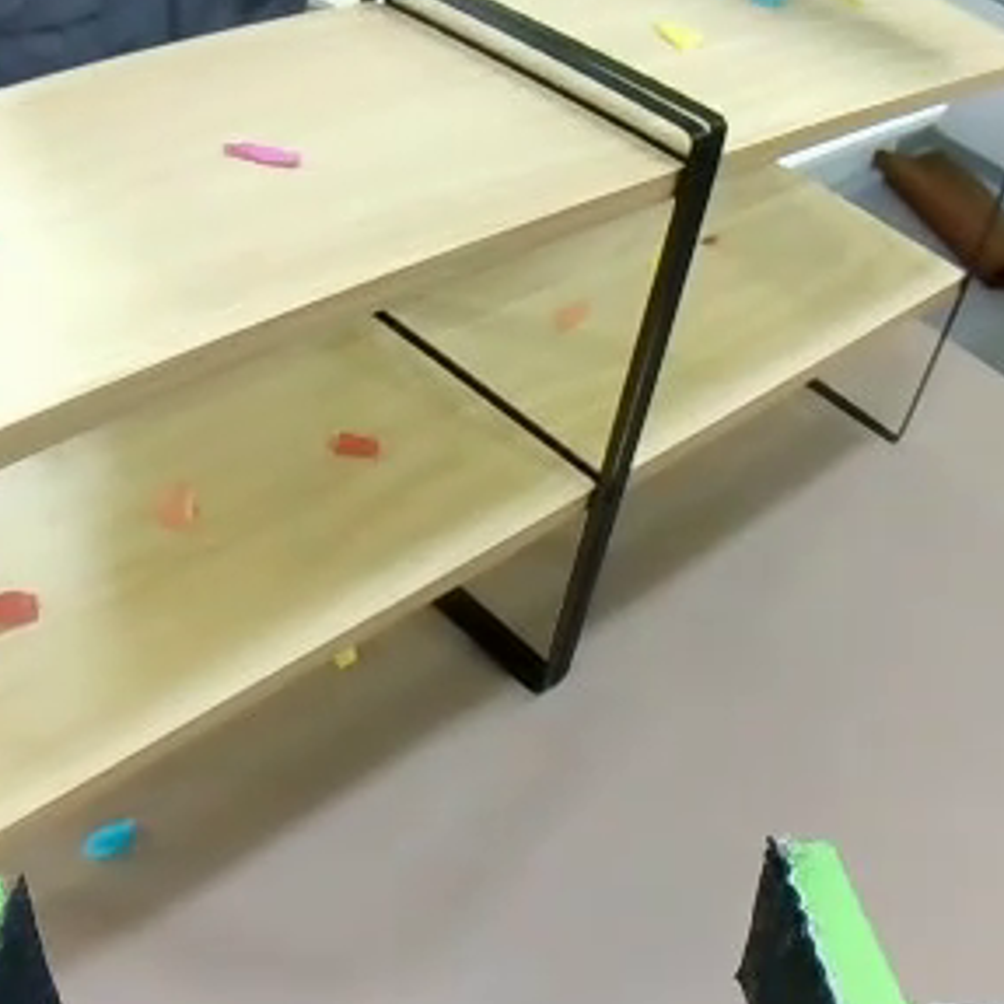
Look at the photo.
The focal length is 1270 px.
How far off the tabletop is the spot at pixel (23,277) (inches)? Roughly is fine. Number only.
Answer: 13
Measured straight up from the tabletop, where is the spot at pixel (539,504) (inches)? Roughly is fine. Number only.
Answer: 6
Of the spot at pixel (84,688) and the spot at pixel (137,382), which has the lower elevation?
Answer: spot at pixel (84,688)
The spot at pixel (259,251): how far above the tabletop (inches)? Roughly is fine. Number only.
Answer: 13
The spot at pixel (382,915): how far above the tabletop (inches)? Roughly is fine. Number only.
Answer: 0
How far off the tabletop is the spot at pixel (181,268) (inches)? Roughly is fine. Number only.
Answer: 13
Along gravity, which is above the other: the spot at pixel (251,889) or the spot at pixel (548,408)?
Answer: spot at pixel (548,408)
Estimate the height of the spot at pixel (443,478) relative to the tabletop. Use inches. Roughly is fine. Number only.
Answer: 6
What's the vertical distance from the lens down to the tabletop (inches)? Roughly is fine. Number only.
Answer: 22
